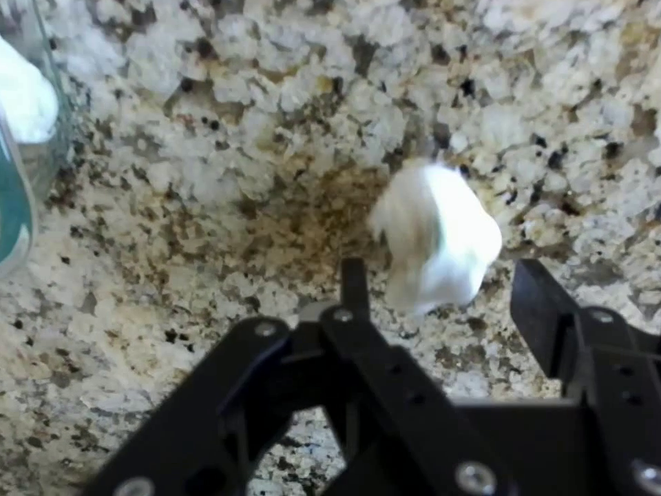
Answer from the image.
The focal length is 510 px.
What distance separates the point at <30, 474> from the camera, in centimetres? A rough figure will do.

30 centimetres.

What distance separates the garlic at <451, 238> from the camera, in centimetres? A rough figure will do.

16 centimetres.

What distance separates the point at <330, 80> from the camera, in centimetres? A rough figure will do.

18 centimetres.

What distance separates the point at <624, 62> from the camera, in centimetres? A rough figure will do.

17 centimetres.

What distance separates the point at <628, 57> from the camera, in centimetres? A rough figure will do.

17 centimetres.

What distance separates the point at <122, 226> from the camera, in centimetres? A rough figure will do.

22 centimetres.

